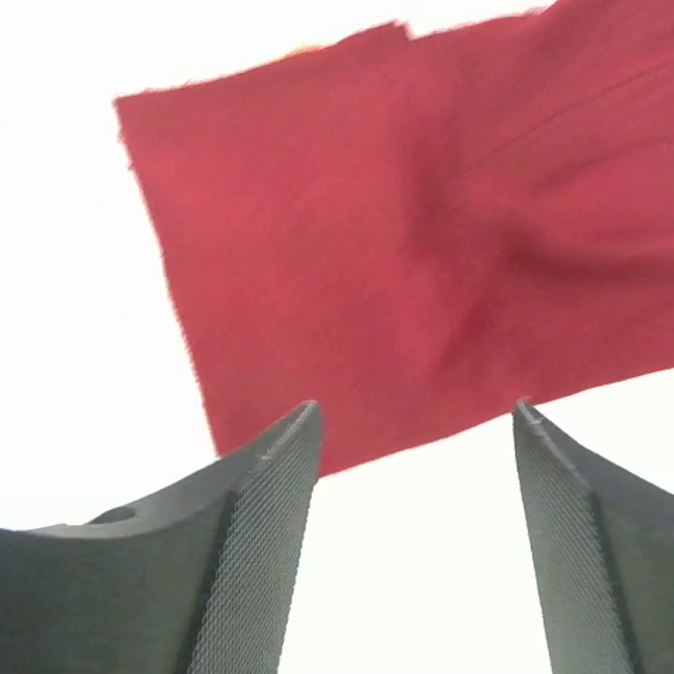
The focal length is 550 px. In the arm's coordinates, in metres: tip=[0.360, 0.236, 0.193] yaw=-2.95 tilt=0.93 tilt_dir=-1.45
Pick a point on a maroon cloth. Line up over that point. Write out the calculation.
Maroon cloth: pixel (417, 235)
Spot straight below the gripper: (393, 393)
Gap right in the image ≈ 0.014 m
Gap up in the image ≈ 0.093 m
Image right, in the arm's axes = (cos(yaw), sin(yaw)) = (cos(-2.95), sin(-2.95)) = (-0.982, -0.190)
Image up, in the arm's axes = (-sin(yaw), cos(yaw)) = (0.190, -0.982)
Move = gap right * image right + gap up * image up = 0.014 * (-0.982, -0.190) + 0.093 * (0.190, -0.982) = (0.004, -0.094) m
Goal = tip + move = (0.360, 0.236) + (0.004, -0.094) = (0.364, 0.142) m
Distance to move = sqrt(0.004^2 + (-0.094)^2) = 0.094 m
Lined up to begin with (within 0.02 m)? 0.094 >= 0.02, so no
